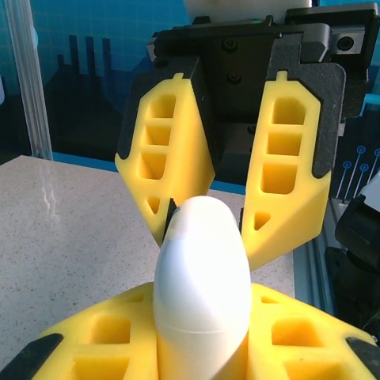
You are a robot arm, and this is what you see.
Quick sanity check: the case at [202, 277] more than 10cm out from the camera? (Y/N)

N

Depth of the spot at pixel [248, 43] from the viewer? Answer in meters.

0.119m

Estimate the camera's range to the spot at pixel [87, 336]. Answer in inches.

2.5in

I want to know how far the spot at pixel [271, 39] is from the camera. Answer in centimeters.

11.5cm

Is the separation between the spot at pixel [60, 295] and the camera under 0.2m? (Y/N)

N

